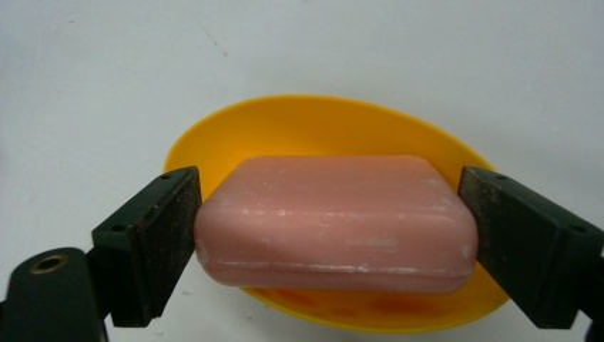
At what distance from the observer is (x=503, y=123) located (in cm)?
15.6

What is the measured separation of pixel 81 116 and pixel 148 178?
0.087 metres

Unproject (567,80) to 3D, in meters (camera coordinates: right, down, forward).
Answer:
(0.136, -0.046, 0.157)

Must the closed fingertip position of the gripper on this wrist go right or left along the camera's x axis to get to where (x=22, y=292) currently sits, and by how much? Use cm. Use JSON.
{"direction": "left", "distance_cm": 5.8}

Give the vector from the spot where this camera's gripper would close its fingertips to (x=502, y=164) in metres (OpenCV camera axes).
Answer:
(0.089, -0.010, 0.037)

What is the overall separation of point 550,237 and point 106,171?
22.3cm

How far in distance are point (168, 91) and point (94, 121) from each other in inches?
2.35

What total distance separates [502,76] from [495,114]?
0.024m

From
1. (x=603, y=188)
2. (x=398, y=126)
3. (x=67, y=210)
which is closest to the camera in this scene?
(x=398, y=126)

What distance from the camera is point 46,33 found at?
264 millimetres

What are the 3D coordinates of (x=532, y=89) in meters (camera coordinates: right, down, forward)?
(0.120, -0.042, 0.159)

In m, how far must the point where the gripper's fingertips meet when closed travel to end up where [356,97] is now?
0.085

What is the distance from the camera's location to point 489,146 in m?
0.154

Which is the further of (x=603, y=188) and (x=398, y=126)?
(x=603, y=188)

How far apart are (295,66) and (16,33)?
26.9 centimetres

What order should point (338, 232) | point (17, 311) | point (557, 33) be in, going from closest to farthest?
point (17, 311) → point (338, 232) → point (557, 33)

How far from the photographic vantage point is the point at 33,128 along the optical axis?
0.230 metres

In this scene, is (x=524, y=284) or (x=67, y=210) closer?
(x=524, y=284)

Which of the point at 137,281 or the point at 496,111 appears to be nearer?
the point at 137,281

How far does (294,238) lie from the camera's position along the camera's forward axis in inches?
2.84

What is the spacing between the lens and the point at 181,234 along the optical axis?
0.081 m

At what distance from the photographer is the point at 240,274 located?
7.6 centimetres

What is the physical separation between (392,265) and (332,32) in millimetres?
169

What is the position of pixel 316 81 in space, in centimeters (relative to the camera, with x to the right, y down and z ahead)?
(0.9, -5.4, 18.7)

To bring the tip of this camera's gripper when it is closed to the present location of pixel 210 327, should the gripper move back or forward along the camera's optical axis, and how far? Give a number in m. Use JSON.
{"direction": "forward", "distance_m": 0.037}

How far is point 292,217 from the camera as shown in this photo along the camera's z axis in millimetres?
73

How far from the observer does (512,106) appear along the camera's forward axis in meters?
0.158
